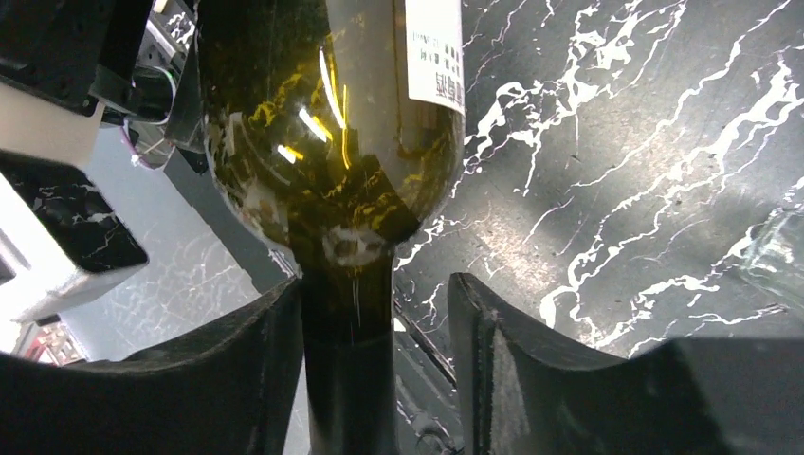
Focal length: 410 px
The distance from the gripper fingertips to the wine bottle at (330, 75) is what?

Around 7.9 cm to the wine bottle at (330, 75).

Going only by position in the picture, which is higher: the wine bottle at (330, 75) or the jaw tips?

In the picture, the wine bottle at (330, 75) appears higher than the jaw tips.

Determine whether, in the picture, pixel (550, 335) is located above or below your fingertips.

In the picture, pixel (550, 335) is below the fingertips.

